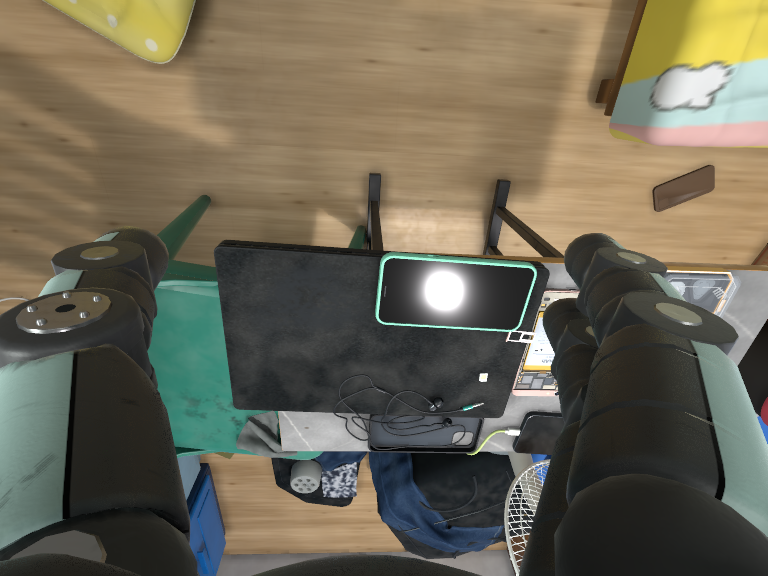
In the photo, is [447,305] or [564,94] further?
[564,94]

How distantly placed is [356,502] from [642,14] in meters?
1.80

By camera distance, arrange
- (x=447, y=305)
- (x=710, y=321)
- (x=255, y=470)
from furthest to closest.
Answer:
(x=255, y=470) → (x=447, y=305) → (x=710, y=321)

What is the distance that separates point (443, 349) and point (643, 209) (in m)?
0.94

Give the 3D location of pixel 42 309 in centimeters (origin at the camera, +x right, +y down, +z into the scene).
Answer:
(-7.6, 0.5, 8.2)

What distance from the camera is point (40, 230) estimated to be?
97.7cm

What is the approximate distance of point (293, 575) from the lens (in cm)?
3.4

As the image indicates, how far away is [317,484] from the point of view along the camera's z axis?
4.503 ft

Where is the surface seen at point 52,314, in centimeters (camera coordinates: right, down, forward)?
(-7.3, 0.6, 8.1)

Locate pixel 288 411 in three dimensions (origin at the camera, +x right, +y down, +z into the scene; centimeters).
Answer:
(-12.4, 16.0, 47.9)

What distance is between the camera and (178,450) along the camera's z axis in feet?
2.52

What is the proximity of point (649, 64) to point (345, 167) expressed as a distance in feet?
2.14

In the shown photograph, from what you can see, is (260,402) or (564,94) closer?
(260,402)

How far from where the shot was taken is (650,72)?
68.7cm

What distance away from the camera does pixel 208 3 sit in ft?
2.53

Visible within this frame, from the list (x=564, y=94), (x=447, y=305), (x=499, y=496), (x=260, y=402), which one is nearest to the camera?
(x=447, y=305)

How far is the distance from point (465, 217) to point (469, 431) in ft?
2.12

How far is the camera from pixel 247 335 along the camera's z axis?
0.40 m

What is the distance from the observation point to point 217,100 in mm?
854

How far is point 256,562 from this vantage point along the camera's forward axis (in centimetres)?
169.5

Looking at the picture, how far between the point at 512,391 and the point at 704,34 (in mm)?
659

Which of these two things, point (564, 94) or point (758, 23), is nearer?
point (758, 23)

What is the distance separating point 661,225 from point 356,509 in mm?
1558
